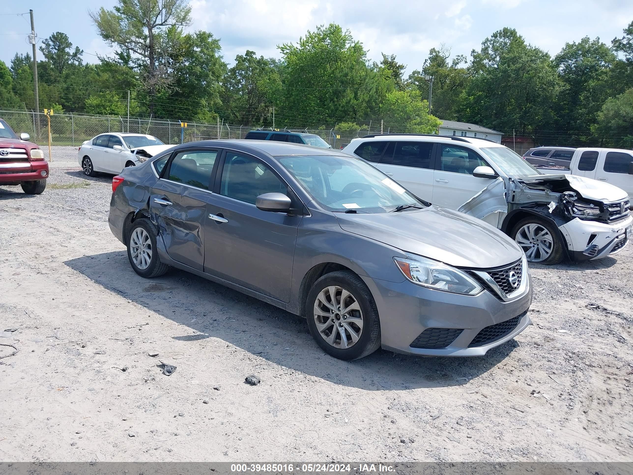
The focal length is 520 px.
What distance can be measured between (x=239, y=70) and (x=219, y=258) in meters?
72.5

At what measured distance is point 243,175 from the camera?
201 inches

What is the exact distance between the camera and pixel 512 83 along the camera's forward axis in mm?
66312

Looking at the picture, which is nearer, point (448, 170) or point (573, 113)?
point (448, 170)

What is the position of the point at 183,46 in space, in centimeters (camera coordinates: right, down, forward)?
(-1407, -2024, 5481)

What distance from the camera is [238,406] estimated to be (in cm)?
344

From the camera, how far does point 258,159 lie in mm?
5023

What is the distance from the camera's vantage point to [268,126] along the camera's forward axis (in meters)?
60.1

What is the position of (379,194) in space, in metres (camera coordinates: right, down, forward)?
(0.62, -0.42, 5.11)

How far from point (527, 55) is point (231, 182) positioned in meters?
71.9

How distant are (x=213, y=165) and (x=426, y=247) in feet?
8.30

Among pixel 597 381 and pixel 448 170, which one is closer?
pixel 597 381

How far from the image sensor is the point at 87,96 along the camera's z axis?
2751 inches

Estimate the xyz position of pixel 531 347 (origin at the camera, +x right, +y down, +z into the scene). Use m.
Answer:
(1.92, 0.98, 4.64)

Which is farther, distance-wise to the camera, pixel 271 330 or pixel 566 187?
pixel 566 187

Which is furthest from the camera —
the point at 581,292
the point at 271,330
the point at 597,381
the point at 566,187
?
the point at 566,187

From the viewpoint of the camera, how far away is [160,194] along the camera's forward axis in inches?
230

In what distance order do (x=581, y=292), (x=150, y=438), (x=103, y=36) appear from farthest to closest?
(x=103, y=36), (x=581, y=292), (x=150, y=438)

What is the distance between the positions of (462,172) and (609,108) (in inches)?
1724

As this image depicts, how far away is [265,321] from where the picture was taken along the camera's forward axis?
16.6ft

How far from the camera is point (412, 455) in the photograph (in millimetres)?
2982

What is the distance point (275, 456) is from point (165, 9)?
57852 millimetres

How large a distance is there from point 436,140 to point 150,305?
5985 mm
